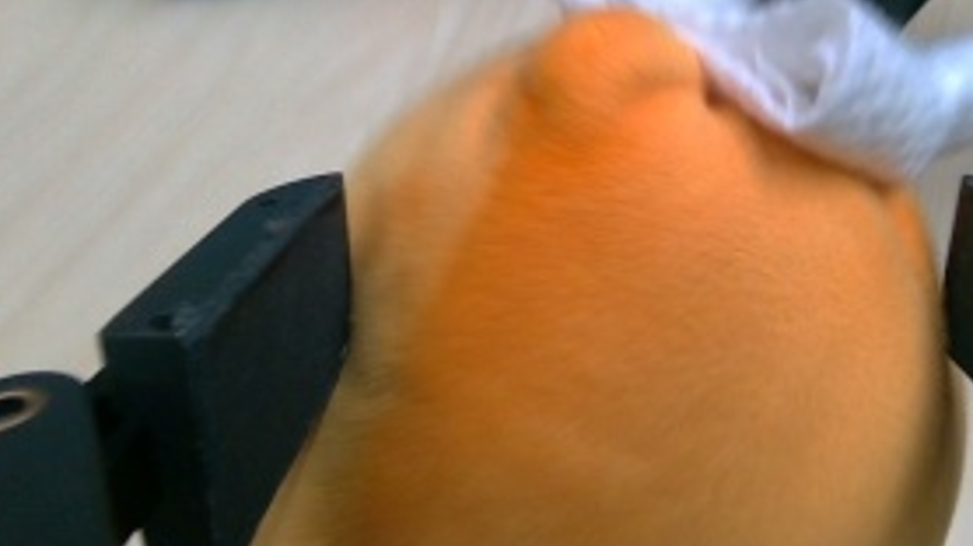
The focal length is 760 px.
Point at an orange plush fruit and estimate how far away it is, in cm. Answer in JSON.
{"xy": [645, 404], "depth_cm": 8.9}
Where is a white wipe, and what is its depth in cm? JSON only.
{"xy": [883, 103], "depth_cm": 9.6}
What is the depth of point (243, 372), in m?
0.066
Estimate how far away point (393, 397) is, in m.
0.083
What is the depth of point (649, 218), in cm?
9.3
